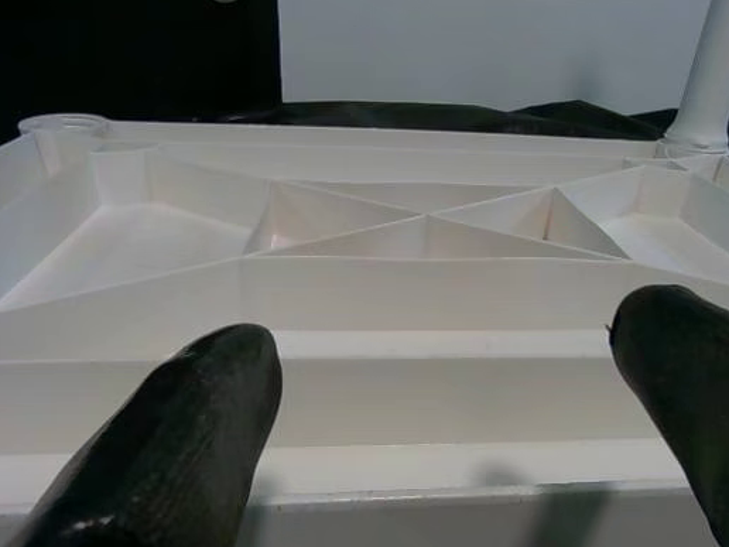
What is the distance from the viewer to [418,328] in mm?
217

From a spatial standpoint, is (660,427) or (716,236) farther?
(716,236)

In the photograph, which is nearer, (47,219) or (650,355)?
(650,355)

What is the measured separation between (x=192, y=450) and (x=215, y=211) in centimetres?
26.6

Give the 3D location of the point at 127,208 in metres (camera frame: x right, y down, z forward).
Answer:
(-0.137, -0.038, 0.342)

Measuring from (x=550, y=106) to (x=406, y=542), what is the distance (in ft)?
1.922

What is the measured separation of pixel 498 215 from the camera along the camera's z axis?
11.24 inches

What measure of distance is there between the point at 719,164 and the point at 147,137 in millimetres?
372

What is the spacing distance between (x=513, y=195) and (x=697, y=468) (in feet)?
0.737

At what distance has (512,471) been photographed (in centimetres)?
15.2

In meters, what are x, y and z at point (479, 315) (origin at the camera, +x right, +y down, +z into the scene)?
(0.043, 0.016, 0.216)

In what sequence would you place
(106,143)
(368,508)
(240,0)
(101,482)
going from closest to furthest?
(101,482) → (368,508) → (106,143) → (240,0)

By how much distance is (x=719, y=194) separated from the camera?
1.075 feet

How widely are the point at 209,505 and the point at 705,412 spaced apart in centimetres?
6.7

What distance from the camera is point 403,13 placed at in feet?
2.075

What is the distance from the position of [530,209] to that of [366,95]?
16.60 inches

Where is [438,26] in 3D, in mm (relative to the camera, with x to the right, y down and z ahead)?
(83, -277, 638)

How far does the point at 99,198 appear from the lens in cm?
34.1

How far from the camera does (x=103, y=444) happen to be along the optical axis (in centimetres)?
6.5

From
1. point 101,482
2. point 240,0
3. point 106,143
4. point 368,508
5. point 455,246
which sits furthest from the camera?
point 240,0

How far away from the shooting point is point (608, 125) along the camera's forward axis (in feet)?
1.897

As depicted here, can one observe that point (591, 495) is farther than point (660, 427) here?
Yes

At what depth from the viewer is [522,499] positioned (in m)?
0.125
